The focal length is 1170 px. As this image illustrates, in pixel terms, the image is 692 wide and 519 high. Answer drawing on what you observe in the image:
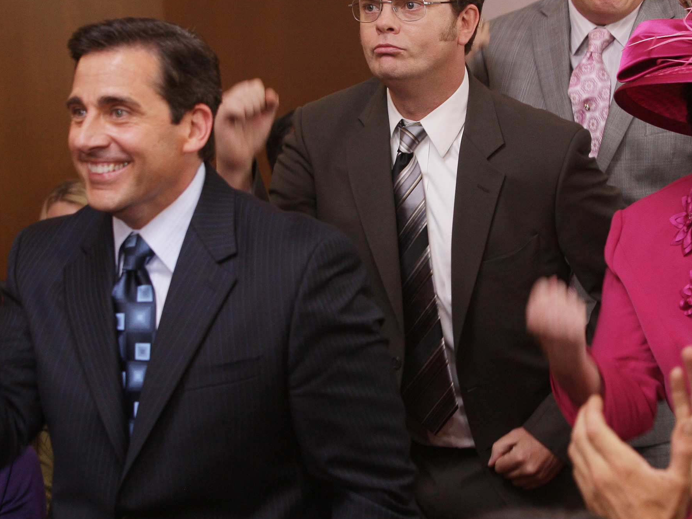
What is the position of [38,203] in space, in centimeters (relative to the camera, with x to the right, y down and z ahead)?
(-112, -20, 432)

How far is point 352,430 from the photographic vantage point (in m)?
1.78

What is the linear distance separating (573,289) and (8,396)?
3.84ft

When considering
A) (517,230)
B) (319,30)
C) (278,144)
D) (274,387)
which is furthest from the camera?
(319,30)

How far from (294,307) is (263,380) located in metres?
0.12

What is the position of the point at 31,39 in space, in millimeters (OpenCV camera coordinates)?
(-1114, -780, 4205)

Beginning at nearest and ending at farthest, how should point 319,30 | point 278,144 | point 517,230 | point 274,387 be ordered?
point 274,387 → point 517,230 → point 278,144 → point 319,30

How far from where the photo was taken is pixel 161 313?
5.94 ft

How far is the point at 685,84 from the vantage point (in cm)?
209

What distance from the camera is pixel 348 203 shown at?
2.43m

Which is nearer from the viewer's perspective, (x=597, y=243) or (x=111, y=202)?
(x=111, y=202)

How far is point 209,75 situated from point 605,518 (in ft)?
3.49

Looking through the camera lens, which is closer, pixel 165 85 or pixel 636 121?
pixel 165 85

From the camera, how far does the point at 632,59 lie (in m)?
2.11

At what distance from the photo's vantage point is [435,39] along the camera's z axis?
2378 mm

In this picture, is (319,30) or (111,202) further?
(319,30)

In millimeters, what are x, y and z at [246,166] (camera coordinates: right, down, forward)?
(-202, -189, 2383)

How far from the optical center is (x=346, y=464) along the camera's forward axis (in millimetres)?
1787

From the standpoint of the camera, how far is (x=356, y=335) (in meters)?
1.79

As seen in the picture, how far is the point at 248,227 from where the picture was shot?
185 centimetres

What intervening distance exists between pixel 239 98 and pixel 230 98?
0.06ft

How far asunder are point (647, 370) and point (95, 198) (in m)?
0.99

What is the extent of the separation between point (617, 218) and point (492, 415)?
0.51 m
